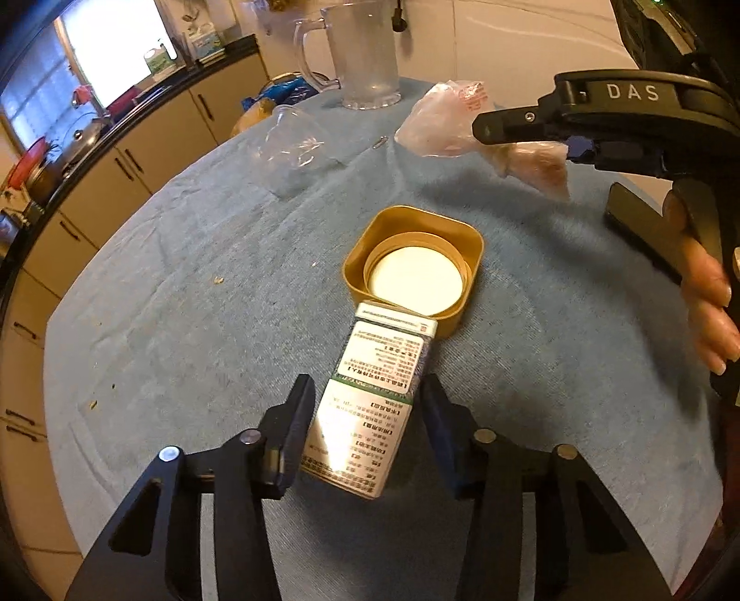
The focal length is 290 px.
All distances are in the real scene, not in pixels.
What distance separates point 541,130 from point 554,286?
0.312ft

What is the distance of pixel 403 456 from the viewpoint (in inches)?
4.73

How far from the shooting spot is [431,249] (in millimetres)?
166

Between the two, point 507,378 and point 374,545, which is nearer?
point 374,545

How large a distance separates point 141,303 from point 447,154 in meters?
0.265

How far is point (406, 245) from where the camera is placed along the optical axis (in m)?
0.169

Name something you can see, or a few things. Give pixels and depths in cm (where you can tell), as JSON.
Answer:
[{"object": "gold tub", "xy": [467, 240], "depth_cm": 15.0}, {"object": "desk", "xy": [184, 296], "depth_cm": 18.6}, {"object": "clear wrapper", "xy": [295, 148]}, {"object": "white carton", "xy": [371, 406], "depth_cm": 10.4}]

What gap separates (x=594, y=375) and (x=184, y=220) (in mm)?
356

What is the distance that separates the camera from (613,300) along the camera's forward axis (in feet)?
0.451

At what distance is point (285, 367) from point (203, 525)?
11.4 cm

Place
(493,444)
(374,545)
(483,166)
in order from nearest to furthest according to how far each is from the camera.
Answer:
(493,444) → (374,545) → (483,166)

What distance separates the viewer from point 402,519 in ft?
0.344

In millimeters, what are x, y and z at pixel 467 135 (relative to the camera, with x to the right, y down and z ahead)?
(55, -95, 129)

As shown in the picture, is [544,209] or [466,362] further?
[544,209]

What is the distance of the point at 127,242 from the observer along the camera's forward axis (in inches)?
9.66

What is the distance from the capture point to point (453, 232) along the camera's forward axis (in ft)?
0.504

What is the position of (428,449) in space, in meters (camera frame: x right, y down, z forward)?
(0.029, 0.067, 0.120)

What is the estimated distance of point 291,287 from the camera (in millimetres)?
174
